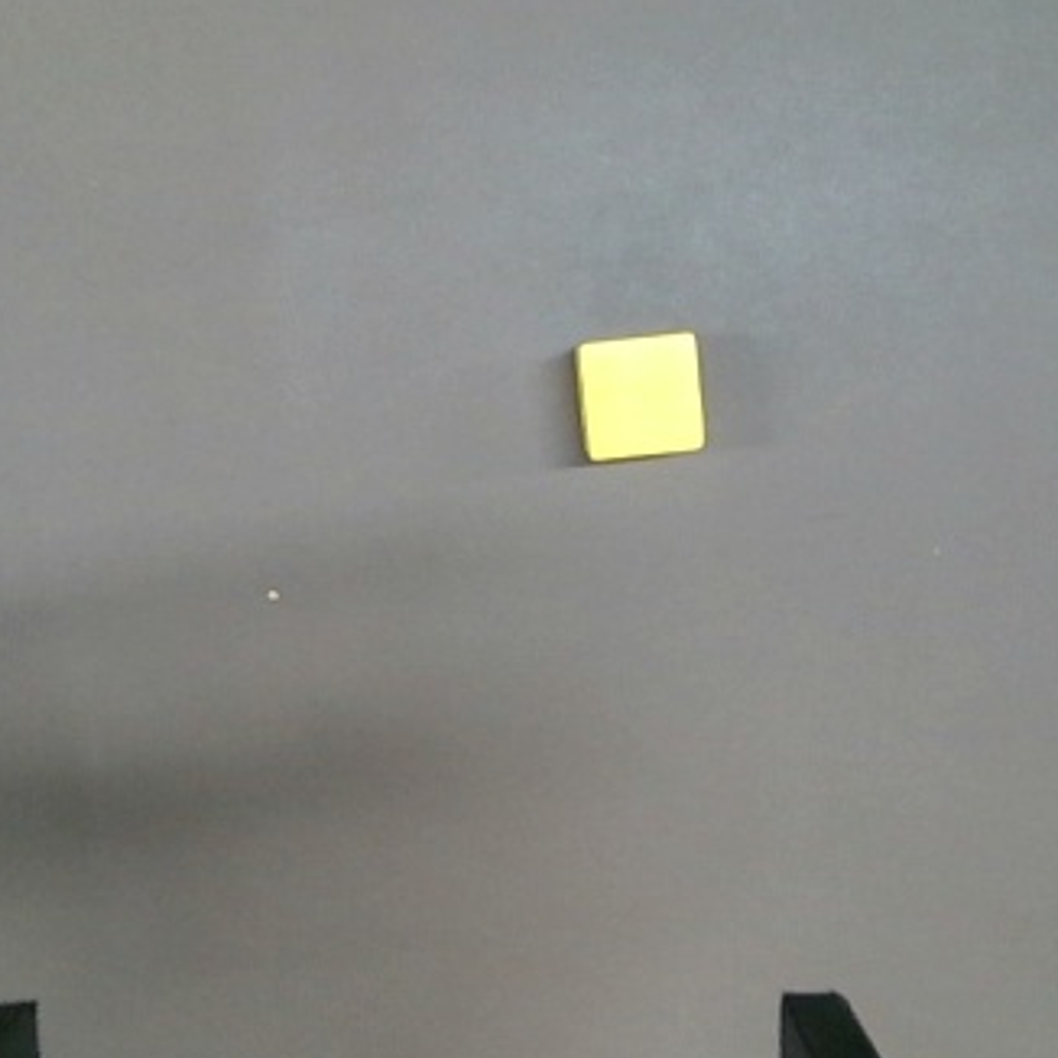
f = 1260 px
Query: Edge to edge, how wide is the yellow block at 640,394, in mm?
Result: around 52 mm
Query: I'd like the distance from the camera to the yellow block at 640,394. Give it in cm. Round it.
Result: around 53 cm
